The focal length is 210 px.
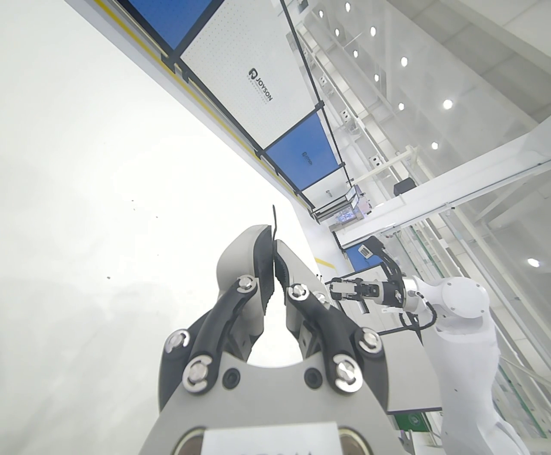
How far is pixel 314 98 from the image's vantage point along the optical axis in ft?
6.821

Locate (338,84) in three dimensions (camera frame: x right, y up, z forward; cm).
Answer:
(173.8, 413.1, 510.4)

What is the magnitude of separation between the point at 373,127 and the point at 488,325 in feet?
19.376

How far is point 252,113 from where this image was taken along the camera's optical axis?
6.769 feet

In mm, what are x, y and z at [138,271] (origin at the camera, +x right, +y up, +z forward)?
(-130, -30, 186)

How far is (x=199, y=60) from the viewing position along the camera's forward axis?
1.610 meters

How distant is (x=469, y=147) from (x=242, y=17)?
428.9 cm

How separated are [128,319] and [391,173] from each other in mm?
5651

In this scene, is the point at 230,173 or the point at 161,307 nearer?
the point at 161,307

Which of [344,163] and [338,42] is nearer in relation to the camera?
[344,163]

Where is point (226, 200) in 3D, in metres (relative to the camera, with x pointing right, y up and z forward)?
(-0.092, 0.078, 0.383)

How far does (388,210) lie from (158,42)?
401.4cm

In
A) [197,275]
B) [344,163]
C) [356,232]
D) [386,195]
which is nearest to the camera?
[197,275]

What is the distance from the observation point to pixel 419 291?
0.371 m

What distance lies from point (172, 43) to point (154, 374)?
2330mm

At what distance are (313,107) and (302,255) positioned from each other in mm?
2199

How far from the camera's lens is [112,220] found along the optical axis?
185 mm

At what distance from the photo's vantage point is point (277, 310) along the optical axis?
362mm

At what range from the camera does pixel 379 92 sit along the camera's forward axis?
4.666 meters

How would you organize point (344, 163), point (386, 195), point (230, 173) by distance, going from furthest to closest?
point (386, 195)
point (344, 163)
point (230, 173)

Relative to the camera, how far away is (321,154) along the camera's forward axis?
110.36 inches

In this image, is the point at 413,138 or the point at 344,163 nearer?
the point at 344,163

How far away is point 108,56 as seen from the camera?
272 mm
